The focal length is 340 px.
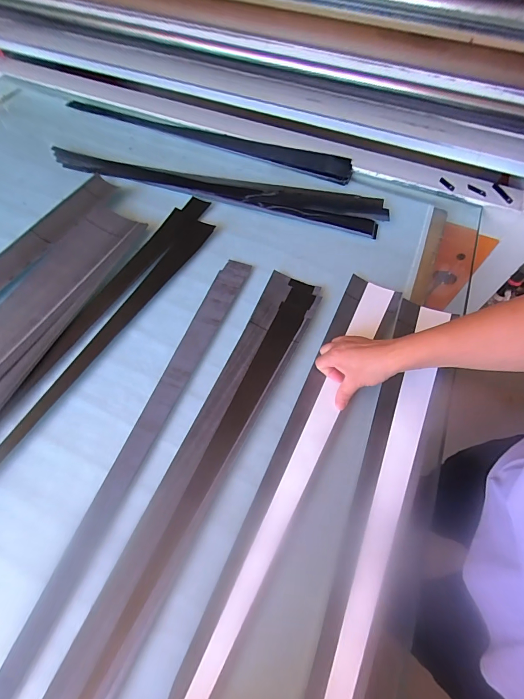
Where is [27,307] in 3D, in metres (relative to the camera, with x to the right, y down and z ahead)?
(-0.400, -0.071, 0.577)

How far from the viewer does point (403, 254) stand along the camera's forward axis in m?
0.69

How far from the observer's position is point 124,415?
50.9 cm

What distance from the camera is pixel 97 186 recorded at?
0.76 metres

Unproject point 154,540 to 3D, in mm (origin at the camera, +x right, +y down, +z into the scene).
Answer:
(-133, 236, 421)

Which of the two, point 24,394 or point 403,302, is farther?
point 403,302

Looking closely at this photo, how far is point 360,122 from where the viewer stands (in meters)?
0.73

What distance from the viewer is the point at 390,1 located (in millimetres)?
1148

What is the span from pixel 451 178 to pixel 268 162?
43.4 centimetres

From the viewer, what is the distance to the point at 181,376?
533 mm

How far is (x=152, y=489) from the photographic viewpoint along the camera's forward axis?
45.5 centimetres

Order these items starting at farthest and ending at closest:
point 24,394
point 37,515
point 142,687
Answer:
point 24,394
point 37,515
point 142,687

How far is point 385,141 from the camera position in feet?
2.55

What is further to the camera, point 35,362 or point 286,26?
point 286,26

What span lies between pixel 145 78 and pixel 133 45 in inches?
2.79

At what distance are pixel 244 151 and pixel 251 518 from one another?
2.736ft

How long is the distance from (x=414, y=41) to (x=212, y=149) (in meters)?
0.49

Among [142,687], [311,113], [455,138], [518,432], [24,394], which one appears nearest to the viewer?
[142,687]

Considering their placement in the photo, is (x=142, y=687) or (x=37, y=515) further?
(x=37, y=515)

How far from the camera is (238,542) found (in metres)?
0.43

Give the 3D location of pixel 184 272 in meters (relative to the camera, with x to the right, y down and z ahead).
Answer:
(-0.148, -0.146, 0.649)

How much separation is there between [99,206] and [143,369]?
1.374 feet

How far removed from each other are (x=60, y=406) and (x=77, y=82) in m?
1.12
